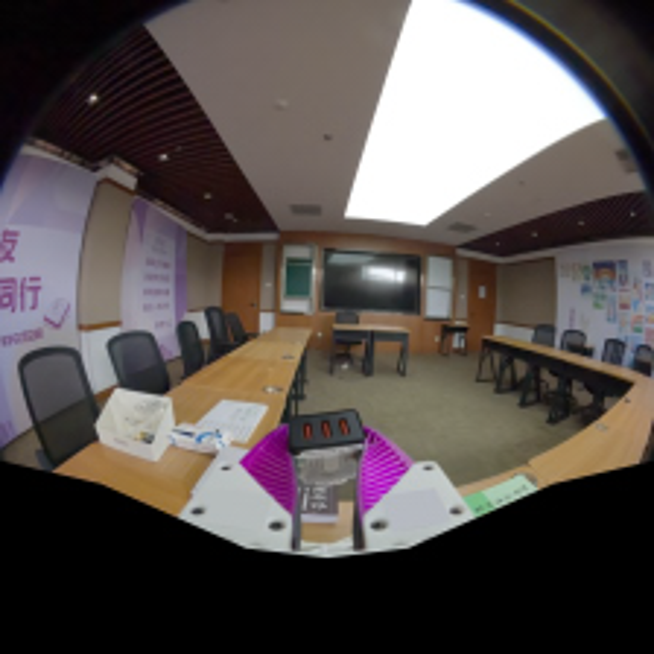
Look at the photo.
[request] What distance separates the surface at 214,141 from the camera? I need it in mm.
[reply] 1768
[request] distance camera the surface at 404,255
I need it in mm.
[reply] 5541
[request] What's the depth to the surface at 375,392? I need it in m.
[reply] 3.149
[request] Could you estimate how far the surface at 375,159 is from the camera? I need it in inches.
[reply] 84.2
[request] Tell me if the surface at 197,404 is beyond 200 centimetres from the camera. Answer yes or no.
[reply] no
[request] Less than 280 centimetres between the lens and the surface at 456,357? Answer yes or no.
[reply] no
